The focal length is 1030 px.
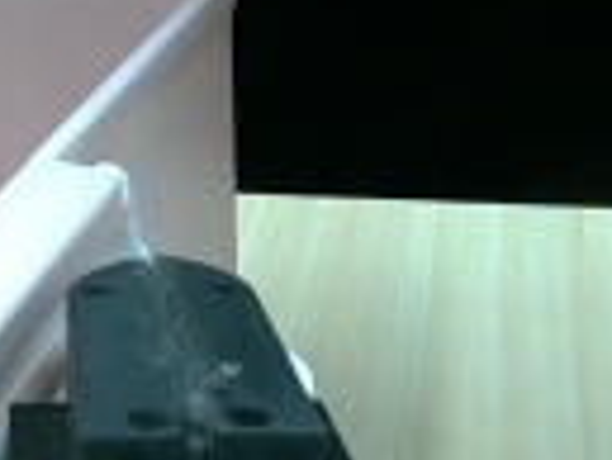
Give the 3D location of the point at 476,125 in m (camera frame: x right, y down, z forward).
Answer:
(0.120, -0.076, 0.817)

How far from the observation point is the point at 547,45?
77.9 centimetres

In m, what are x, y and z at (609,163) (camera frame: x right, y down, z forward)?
(0.212, -0.047, 0.815)

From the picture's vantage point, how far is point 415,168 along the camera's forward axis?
2.755 ft

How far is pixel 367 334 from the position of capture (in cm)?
29.9

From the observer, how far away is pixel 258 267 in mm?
326

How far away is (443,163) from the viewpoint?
0.83 m

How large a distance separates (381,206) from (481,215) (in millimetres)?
32

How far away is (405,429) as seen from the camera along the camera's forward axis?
10.48 inches

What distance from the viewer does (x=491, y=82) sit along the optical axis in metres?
0.80

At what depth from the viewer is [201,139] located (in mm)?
177

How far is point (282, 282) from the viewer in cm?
32.1

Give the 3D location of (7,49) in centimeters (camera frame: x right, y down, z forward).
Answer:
(-6.2, -3.8, 20.9)
